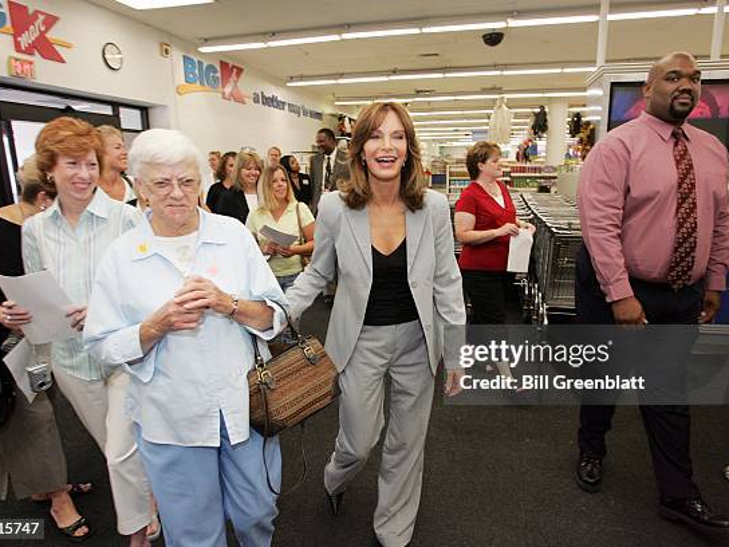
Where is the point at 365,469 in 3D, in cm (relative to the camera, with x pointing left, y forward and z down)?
(0, 259, 108)

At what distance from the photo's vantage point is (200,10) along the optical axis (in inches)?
294

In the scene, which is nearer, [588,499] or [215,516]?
[215,516]

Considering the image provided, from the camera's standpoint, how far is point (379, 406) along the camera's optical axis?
6.28ft

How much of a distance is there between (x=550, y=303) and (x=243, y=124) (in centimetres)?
953

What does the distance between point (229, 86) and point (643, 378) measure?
419 inches

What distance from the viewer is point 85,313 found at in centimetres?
173

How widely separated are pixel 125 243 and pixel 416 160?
1079mm

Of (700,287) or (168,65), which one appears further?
(168,65)

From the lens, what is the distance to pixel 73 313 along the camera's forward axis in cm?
171

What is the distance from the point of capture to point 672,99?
6.45 ft

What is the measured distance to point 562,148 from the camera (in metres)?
16.4

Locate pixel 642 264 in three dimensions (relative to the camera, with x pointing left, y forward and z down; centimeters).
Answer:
(-121, 204, -4)

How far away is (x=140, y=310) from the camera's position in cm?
136

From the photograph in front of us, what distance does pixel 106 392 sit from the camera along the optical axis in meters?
1.86

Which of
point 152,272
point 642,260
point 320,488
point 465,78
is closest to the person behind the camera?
point 152,272

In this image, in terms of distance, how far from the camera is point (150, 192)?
1334mm

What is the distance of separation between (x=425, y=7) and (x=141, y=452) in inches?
312

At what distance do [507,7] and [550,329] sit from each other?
5974 millimetres

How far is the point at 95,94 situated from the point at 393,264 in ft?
23.8

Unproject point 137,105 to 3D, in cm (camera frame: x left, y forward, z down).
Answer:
(397, 832, -294)

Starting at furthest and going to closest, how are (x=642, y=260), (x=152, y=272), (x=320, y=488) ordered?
(x=320, y=488) > (x=642, y=260) > (x=152, y=272)
